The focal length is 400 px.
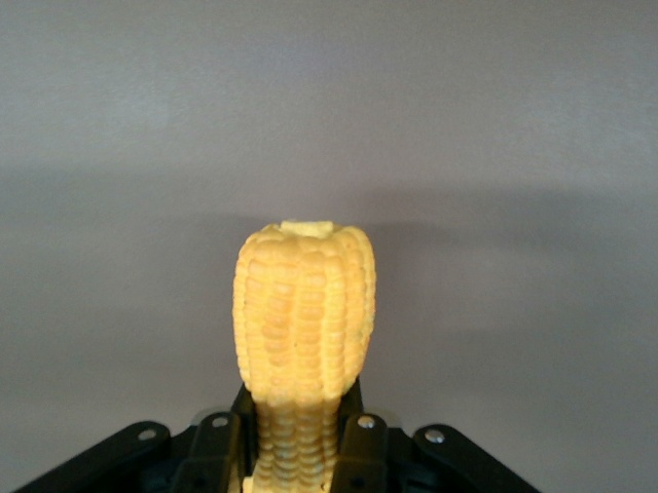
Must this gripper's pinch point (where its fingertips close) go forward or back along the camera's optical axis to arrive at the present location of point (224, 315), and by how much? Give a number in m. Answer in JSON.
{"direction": "forward", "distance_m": 0.055}

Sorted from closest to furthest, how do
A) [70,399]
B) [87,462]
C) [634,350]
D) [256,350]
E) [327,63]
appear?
[87,462]
[256,350]
[327,63]
[634,350]
[70,399]

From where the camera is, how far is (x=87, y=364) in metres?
0.23

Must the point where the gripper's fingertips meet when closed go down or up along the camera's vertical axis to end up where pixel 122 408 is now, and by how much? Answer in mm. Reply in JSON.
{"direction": "down", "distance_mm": 36}

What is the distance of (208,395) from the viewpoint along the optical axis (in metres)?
0.23

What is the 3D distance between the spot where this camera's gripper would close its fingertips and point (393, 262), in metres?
0.08

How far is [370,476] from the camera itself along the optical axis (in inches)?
3.47

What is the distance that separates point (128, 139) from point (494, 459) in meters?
0.21

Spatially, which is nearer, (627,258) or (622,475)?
(627,258)

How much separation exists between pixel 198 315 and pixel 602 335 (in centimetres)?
22.0

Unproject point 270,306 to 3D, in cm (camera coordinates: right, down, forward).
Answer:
(-1.8, 1.8, 12.1)

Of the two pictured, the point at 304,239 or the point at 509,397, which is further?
the point at 509,397

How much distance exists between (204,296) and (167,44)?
0.13 m

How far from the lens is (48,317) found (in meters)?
0.22

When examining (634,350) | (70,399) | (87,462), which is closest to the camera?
(87,462)

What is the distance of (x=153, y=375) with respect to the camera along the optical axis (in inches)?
9.02

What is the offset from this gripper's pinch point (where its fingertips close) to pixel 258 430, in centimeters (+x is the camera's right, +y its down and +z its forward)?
(-1.4, 0.2, -3.0)

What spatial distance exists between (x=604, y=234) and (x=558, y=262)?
26 mm

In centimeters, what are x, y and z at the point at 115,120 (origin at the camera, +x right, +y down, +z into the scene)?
(-10.8, -6.4, 19.8)

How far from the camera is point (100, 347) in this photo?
0.744 ft

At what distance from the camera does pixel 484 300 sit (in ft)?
0.69

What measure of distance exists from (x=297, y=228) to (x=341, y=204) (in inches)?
2.99

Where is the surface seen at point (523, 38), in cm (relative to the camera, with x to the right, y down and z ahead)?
(8.9, -9.7, 18.2)

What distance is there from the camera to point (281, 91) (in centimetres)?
19.2

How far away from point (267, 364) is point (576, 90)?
0.607 ft

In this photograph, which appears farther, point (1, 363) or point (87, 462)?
point (1, 363)

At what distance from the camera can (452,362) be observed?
0.22 meters
